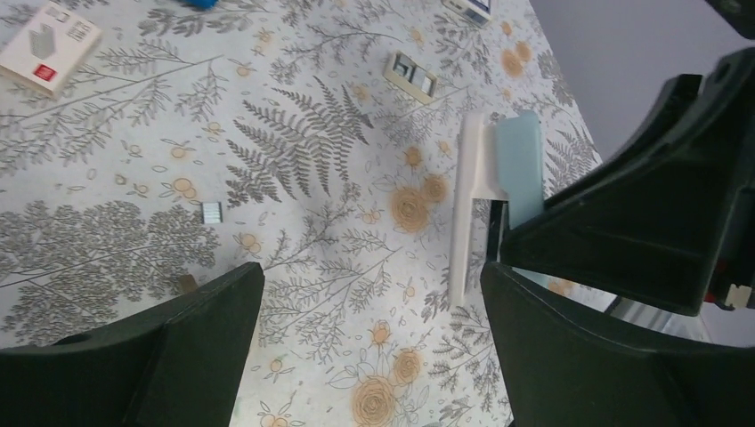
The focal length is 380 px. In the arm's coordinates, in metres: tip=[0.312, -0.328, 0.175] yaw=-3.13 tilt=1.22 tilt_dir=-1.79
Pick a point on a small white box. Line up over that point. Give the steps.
Small white box: at (48, 49)
Where the gripper would land: (262, 294)
Offset right in the picture ≈ -0.147 m
Offset up in the picture ≈ 0.140 m
Picture right, in the arm's axes = (cos(yaw), sin(yaw)) = (cos(-3.13), sin(-3.13)) = (-1.000, -0.012)
Picture up, in the arm's axes = (-sin(yaw), cos(yaw)) = (0.012, -1.000)
Move = offset right × picture right + offset up × picture up = -0.147 × (-1.000, -0.012) + 0.140 × (0.012, -1.000) = (0.149, -0.138) m
Goal = tip + move = (0.312, -0.328) + (0.149, -0.138) = (0.461, -0.466) m
Length of the move = √(0.149² + (-0.138)²) = 0.203 m
Lined up to begin with (within 0.02 m)? 0.203 ≥ 0.02, so no
